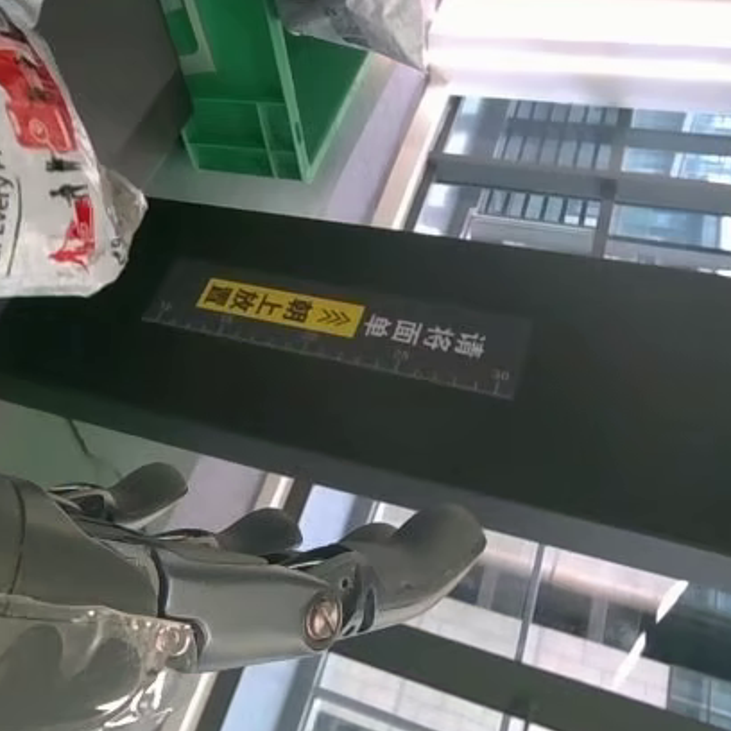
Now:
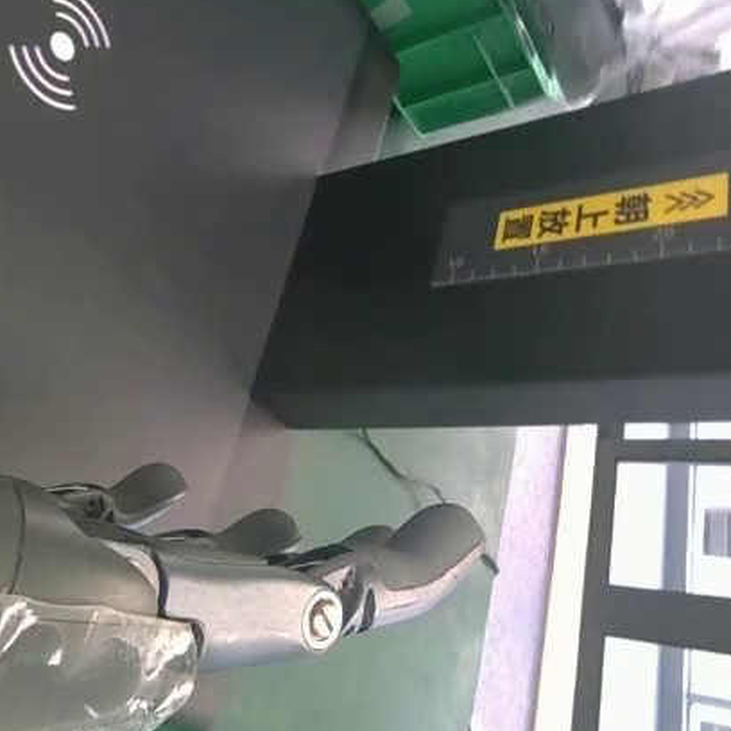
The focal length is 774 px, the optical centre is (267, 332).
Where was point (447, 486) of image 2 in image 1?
hidden
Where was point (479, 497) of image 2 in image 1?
hidden
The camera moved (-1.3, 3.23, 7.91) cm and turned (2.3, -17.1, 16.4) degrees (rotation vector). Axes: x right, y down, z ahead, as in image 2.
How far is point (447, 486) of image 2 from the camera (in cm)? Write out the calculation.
In image 1: hidden, so can't triangulate
Depth by eye ≈ 63.0 cm
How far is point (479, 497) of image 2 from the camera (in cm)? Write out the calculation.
In image 1: hidden, so can't triangulate
Depth by eye ≈ 67.9 cm
